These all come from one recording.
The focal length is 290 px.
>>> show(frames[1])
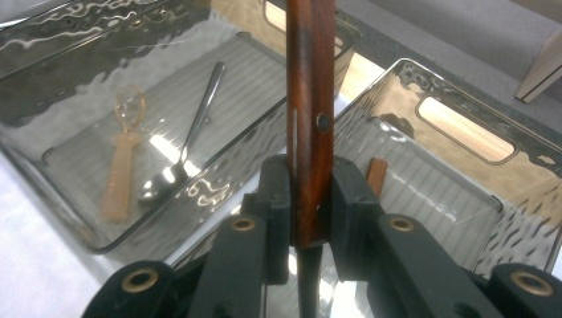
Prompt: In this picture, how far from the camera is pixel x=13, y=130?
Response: 21.9 centimeters or so.

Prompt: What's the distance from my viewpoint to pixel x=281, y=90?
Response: It's about 31.3 centimeters away.

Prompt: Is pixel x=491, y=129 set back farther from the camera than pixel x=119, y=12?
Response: No.

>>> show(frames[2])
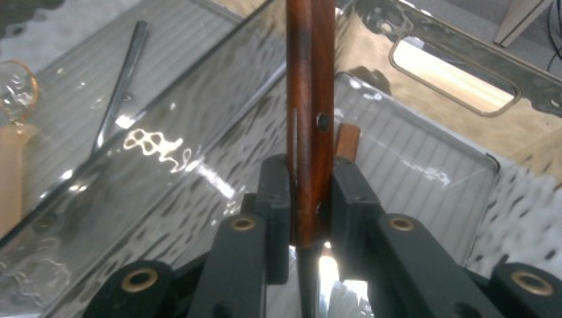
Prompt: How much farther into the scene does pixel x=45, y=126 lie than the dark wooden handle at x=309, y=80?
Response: Close to 12.8 centimeters.

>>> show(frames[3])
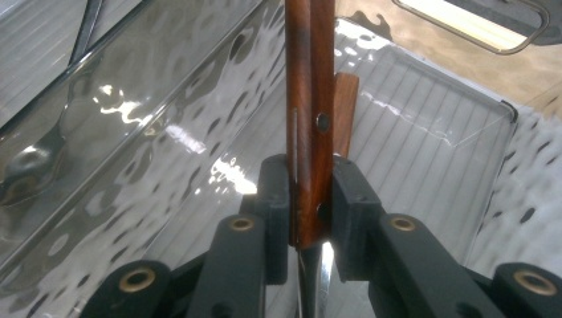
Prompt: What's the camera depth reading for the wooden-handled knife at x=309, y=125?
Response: Approximately 7.7 centimeters.

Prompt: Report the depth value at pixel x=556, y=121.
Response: Depth: 15.7 centimeters.

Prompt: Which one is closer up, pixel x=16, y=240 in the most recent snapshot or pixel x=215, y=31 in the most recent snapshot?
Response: That's pixel x=16, y=240 in the most recent snapshot.

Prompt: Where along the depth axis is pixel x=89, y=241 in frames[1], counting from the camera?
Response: The depth is 15.0 centimeters.

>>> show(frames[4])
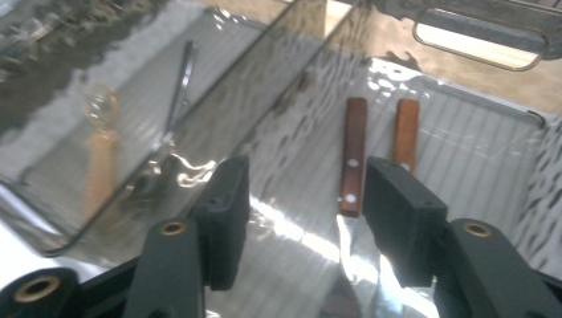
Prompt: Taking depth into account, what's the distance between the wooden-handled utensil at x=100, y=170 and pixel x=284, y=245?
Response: It comes to 15.2 centimeters.

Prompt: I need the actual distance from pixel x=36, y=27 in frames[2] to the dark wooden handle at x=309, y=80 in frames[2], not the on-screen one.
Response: I get 24.0 centimeters.

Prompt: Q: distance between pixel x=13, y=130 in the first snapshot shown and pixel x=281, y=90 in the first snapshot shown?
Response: It's about 23.2 centimeters.

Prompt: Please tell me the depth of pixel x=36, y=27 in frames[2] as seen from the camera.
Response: Roughly 20.8 centimeters from the viewpoint.

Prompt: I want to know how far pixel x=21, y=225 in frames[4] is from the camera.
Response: It's roughly 13.5 centimeters from the lens.

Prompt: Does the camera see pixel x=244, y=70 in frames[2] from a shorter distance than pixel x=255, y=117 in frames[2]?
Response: No.

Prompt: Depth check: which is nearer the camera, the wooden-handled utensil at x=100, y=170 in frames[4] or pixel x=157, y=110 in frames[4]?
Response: the wooden-handled utensil at x=100, y=170 in frames[4]

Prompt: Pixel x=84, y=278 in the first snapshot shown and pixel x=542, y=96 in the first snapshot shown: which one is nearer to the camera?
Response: Pixel x=84, y=278 in the first snapshot shown is in front.

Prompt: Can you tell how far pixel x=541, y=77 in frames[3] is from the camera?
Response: About 17.4 centimeters.

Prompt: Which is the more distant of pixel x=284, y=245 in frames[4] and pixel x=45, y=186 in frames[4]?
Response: Pixel x=45, y=186 in frames[4] sits farther back.

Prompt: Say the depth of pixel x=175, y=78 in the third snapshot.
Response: 15.6 centimeters from the camera.

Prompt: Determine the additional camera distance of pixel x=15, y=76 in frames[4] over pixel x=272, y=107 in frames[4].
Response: Around 5.0 centimeters, I think.

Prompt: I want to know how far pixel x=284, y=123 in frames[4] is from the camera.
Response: Roughly 17.5 centimeters from the viewpoint.

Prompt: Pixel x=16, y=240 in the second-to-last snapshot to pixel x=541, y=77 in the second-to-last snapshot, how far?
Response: roughly 28.4 centimeters

